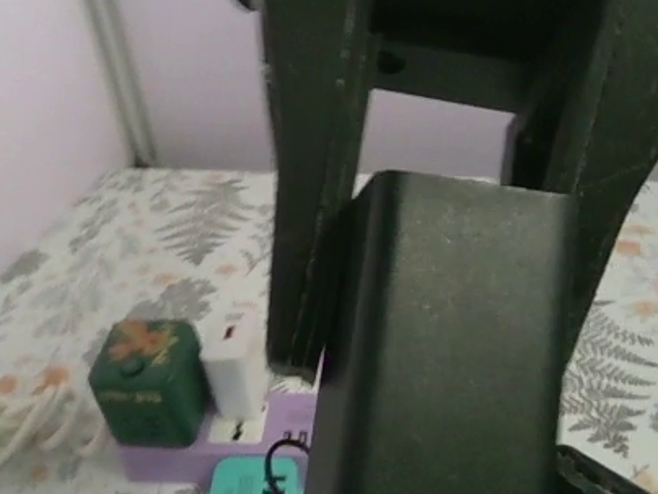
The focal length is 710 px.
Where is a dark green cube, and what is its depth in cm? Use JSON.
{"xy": [147, 379], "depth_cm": 40.5}
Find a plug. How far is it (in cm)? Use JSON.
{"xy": [233, 338], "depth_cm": 42.9}
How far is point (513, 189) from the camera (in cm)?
8.9
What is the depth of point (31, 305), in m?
0.649
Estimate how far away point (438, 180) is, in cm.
8.9
